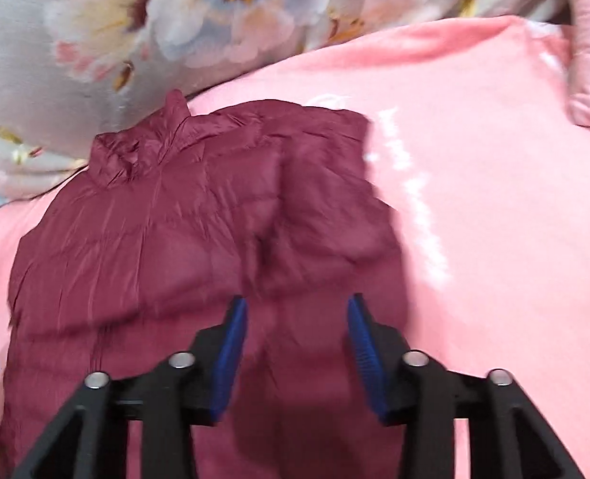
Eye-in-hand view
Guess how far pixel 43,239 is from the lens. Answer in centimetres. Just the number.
32.6

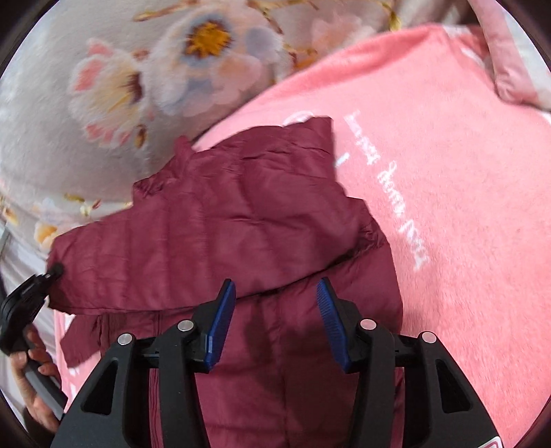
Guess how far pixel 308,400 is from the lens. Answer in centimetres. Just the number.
10.1

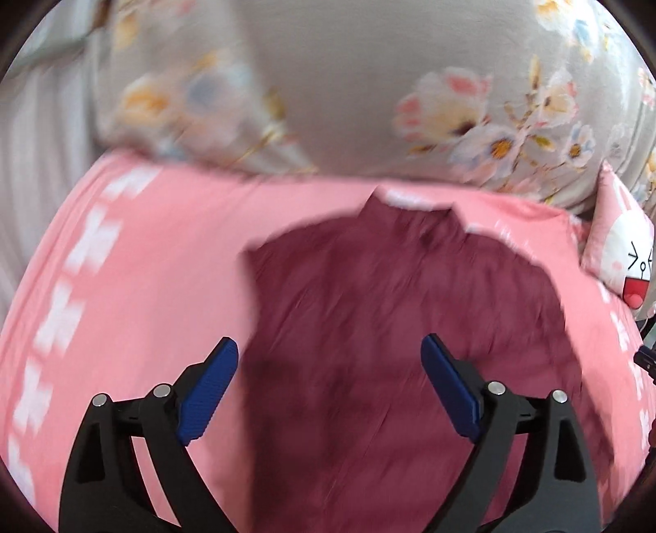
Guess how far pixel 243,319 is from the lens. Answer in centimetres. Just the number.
28.9

